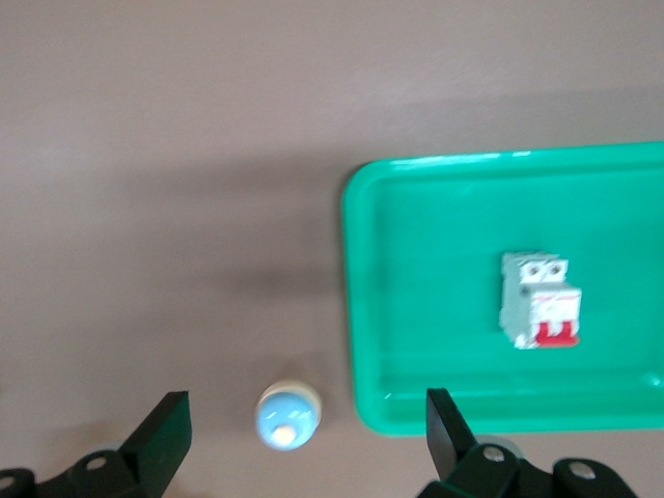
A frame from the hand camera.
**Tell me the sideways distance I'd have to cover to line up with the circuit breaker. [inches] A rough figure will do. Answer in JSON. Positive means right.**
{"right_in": 7}

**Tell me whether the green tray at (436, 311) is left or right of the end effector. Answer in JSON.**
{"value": "right"}

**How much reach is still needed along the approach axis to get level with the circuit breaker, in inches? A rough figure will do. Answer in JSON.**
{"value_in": 6}

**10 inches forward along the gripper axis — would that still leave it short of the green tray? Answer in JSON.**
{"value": false}

